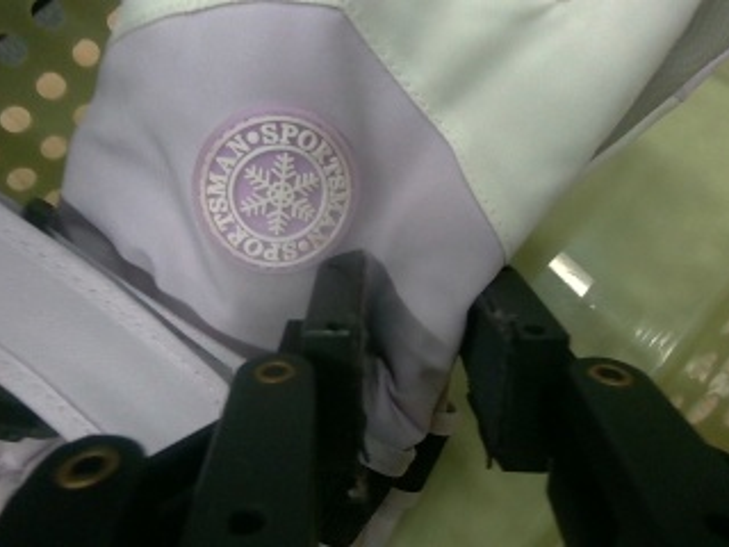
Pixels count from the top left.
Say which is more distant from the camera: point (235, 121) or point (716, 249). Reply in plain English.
Looks like point (716, 249).
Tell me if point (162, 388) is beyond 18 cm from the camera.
nope
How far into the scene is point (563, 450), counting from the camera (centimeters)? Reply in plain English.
It's roughly 7.1 cm from the lens.
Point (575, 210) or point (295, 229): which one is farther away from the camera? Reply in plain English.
Point (575, 210) sits farther back.
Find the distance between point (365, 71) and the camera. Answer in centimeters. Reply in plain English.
Around 8.8 cm.
